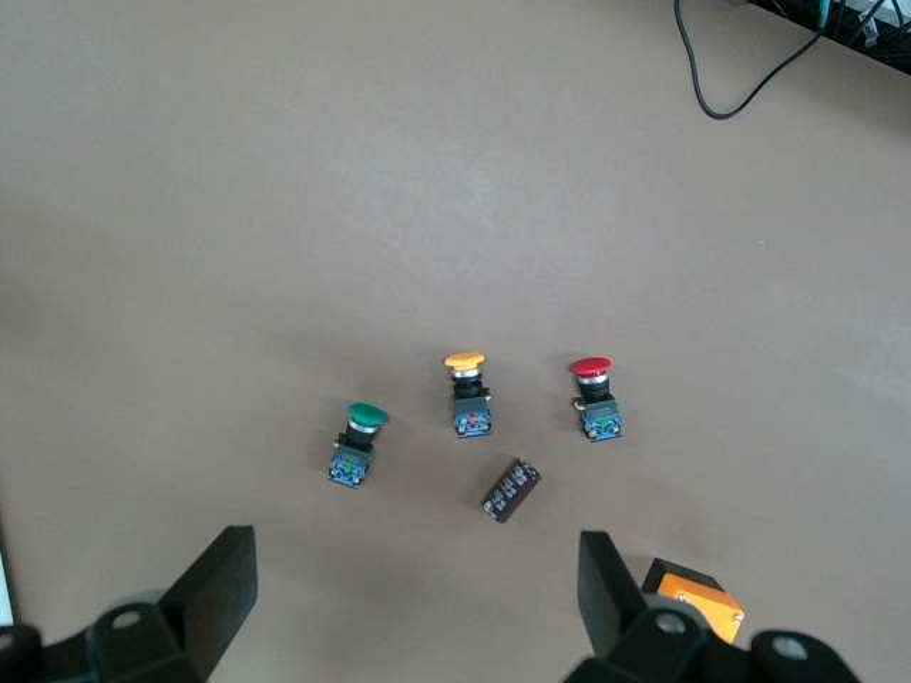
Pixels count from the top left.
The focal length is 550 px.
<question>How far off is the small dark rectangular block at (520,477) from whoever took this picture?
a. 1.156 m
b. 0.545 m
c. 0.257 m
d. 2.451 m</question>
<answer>b. 0.545 m</answer>
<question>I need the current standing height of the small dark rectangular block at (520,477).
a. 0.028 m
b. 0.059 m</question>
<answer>a. 0.028 m</answer>
